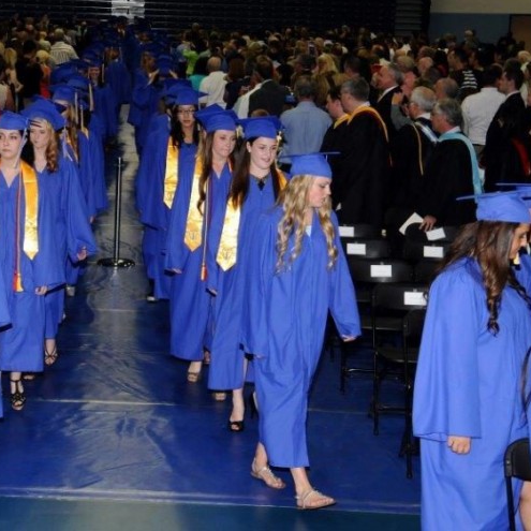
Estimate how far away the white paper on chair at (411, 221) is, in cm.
965.6
